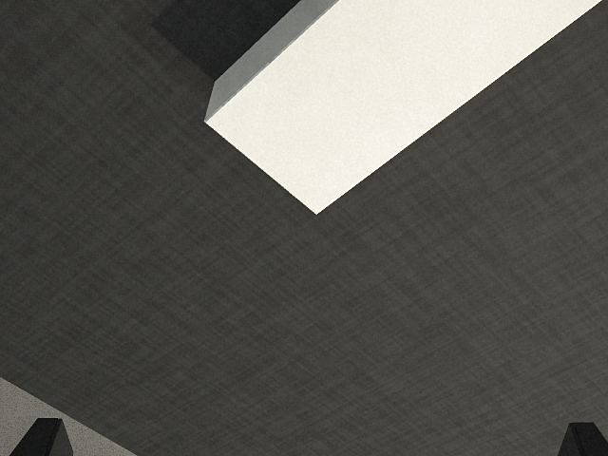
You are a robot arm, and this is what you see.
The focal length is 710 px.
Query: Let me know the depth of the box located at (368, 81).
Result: 34.6 cm
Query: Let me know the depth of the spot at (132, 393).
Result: 57.4 cm
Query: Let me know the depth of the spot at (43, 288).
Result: 50.3 cm
